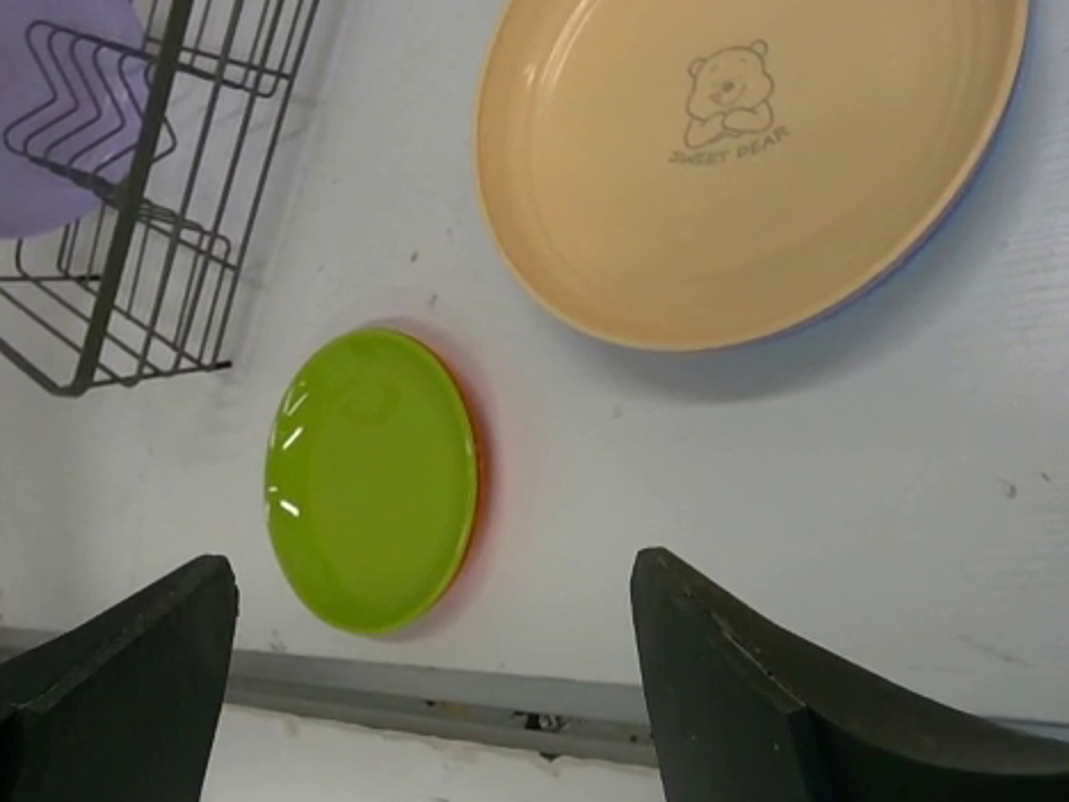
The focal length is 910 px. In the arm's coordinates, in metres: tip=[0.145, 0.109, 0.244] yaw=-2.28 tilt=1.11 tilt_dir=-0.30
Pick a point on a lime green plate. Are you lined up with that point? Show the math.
Lime green plate: pixel (371, 451)
Going straight down, the gripper lands at: (851, 545)
Offset right in the image ≈ -0.230 m
Offset up in the image ≈ 0.049 m
Image right, in the arm's axes = (cos(yaw), sin(yaw)) = (cos(-2.28), sin(-2.28)) = (-0.651, -0.759)
Image up, in the arm's axes = (-sin(yaw), cos(yaw)) = (0.759, -0.651)
Move = offset right × image right + offset up × image up = -0.230 × (-0.651, -0.759) + 0.049 × (0.759, -0.651) = (0.187, 0.143) m
Target = tip + move = (0.145, 0.109) + (0.187, 0.143) = (0.332, 0.252) m
Distance to move = √(0.187² + 0.143²) = 0.235 m
Lined up (within 0.02 m)? 0.235 ≥ 0.02, so no
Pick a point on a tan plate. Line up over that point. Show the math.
Tan plate: pixel (745, 92)
Going straight down, the gripper lands at: (851, 545)
Offset right in the image ≈ -0.020 m
Offset up in the image ≈ 0.166 m
Image right, in the arm's axes = (cos(yaw), sin(yaw)) = (cos(-2.28), sin(-2.28)) = (-0.651, -0.759)
Image up, in the arm's axes = (-sin(yaw), cos(yaw)) = (0.759, -0.651)
Move = offset right × image right + offset up × image up = -0.020 × (-0.651, -0.759) + 0.166 × (0.759, -0.651) = (0.139, -0.093) m
Target = tip + move = (0.145, 0.109) + (0.139, -0.093) = (0.284, 0.016) m
Distance to move = √(0.139² + (-0.093)²) = 0.167 m
Already lined up (within 0.02 m)? 0.167 ≥ 0.02, so no
